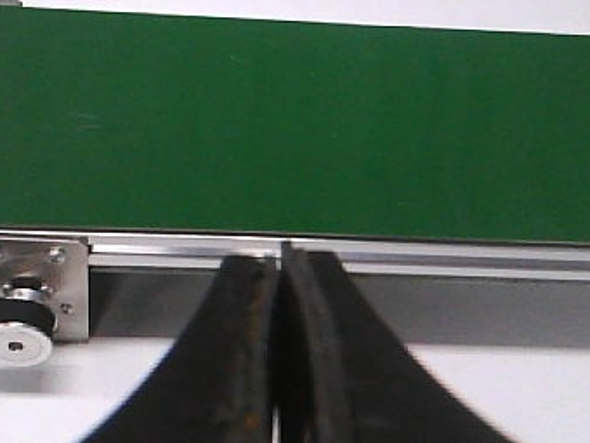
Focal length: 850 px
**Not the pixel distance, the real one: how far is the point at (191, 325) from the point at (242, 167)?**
approx. 11.0 inches

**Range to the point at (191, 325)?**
approx. 3.8 inches

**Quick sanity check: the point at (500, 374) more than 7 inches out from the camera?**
yes

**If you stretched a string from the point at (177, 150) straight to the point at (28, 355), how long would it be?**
approx. 4.1 inches

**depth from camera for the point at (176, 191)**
approx. 14.1 inches

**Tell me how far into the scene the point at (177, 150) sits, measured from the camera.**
approx. 14.8 inches

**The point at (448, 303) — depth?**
approx. 16.7 inches

